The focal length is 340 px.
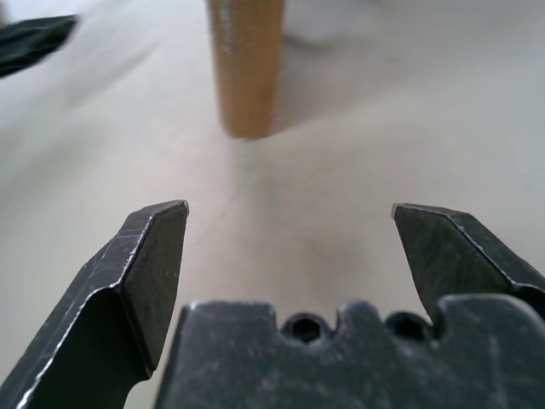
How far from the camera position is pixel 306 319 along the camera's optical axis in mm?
57

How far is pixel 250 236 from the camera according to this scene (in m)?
0.157

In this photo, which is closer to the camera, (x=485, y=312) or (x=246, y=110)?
(x=485, y=312)

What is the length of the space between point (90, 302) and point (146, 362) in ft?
0.065

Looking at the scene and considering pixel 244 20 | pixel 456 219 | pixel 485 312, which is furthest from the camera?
pixel 244 20

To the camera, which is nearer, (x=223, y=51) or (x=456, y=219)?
(x=456, y=219)

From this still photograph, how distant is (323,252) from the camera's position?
0.138 metres

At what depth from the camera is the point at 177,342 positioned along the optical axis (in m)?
0.050

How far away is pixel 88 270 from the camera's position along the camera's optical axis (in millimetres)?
62

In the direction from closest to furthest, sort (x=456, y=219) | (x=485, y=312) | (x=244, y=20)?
(x=485, y=312) → (x=456, y=219) → (x=244, y=20)

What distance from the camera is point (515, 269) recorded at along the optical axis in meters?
0.061

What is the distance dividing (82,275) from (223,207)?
0.365 ft

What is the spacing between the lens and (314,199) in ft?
0.508

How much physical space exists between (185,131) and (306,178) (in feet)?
0.268

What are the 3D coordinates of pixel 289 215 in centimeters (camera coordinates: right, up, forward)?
(1.0, -0.5, 15.6)

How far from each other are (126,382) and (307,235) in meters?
0.096

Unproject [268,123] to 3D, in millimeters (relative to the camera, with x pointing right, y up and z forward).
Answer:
(0, 43, 181)

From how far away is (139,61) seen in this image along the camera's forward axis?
22.7 cm

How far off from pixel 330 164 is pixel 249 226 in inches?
1.91

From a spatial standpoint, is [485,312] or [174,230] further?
[174,230]

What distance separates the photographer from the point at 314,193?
0.157 metres

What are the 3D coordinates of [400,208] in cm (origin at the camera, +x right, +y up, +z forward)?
(3.9, -0.1, 10.0)
